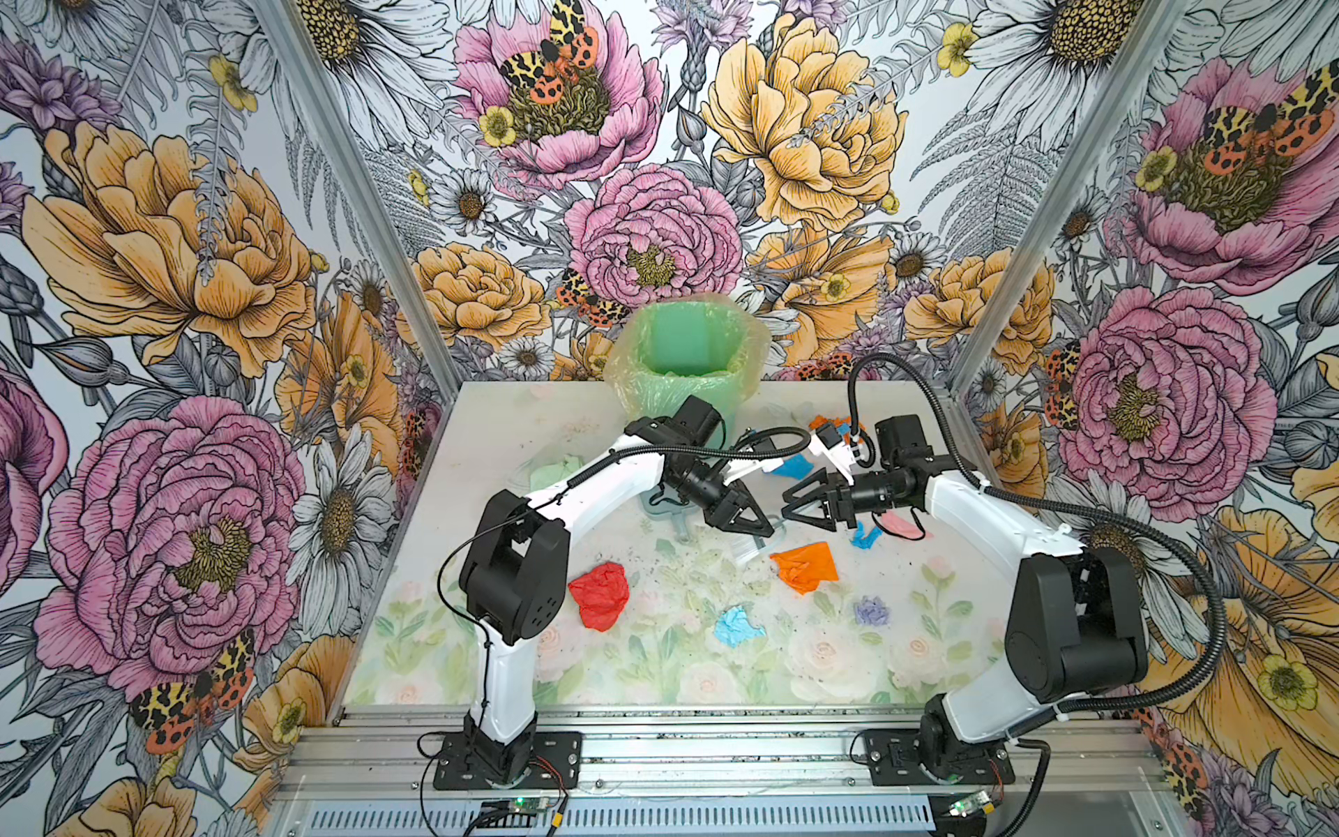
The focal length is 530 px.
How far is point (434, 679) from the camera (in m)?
0.821
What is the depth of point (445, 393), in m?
1.235
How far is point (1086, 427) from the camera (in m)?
0.892
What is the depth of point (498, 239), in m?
0.983
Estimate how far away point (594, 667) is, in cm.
83.6
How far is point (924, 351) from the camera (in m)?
1.215
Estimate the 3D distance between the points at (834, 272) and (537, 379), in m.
0.706
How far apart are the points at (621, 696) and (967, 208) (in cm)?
102.6
